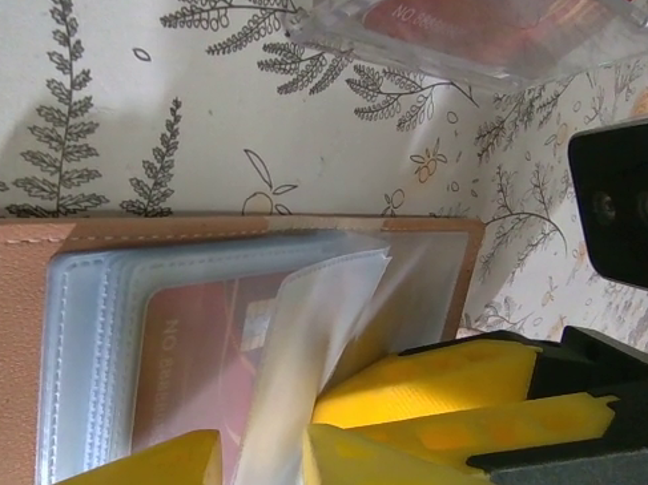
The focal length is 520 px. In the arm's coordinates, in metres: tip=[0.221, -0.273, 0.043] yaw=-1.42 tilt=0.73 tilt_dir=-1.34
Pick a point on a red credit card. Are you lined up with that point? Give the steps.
Red credit card: pixel (205, 328)
Spot straight below the gripper: (205, 406)
Offset right in the picture: about 0.002 m
Offset up in the picture: about 0.018 m
Picture right, in the arm's axes = (cos(yaw), sin(yaw)) = (cos(-1.42), sin(-1.42)) = (0.150, -0.989)
Picture up, in the arm's axes = (-sin(yaw), cos(yaw)) = (0.989, 0.150)
Move = offset right * picture right + offset up * picture up = 0.002 * (0.150, -0.989) + 0.018 * (0.989, 0.150) = (0.018, 0.001) m
Target = tip + move = (0.221, -0.273) + (0.018, 0.001) = (0.239, -0.272) m
Distance to move = sqrt(0.018^2 + 0.001^2) = 0.018 m
Lined up (within 0.02 m)? 0.018 < 0.02, so yes
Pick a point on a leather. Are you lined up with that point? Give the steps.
Leather: pixel (7, 254)
Spot straight below the gripper: (205, 406)
Offset right in the picture: about -0.028 m
Offset up in the picture: about 0.040 m
Picture right, in the arm's axes = (cos(yaw), sin(yaw)) = (cos(-1.42), sin(-1.42)) = (0.150, -0.989)
Picture up, in the arm's axes = (-sin(yaw), cos(yaw)) = (0.989, 0.150)
Move = offset right * picture right + offset up * picture up = -0.028 * (0.150, -0.989) + 0.040 * (0.989, 0.150) = (0.035, 0.034) m
Target = tip + move = (0.221, -0.273) + (0.035, 0.034) = (0.256, -0.239) m
Distance to move = sqrt(0.035^2 + 0.034^2) = 0.049 m
Lined up (within 0.02 m)? 0.049 >= 0.02, so no
